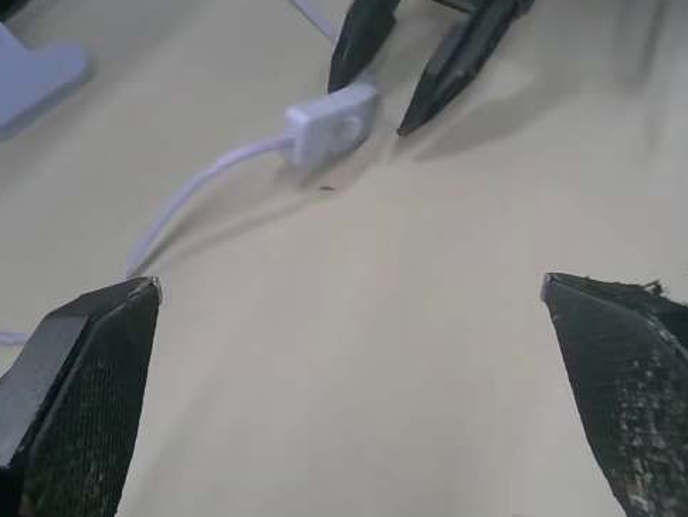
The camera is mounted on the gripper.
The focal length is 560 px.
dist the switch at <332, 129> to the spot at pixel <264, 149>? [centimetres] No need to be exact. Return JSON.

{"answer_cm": 3}

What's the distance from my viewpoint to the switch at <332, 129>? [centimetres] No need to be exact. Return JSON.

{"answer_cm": 25}

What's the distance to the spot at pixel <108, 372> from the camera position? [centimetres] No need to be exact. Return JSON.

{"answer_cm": 8}

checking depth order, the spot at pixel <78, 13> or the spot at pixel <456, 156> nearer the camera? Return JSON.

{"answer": "spot at pixel <456, 156>"}

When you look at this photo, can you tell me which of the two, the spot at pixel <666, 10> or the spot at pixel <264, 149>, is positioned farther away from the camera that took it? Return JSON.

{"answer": "spot at pixel <666, 10>"}

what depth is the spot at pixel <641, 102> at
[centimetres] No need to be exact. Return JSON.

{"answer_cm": 30}

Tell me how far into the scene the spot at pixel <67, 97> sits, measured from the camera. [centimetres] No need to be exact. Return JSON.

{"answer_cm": 31}

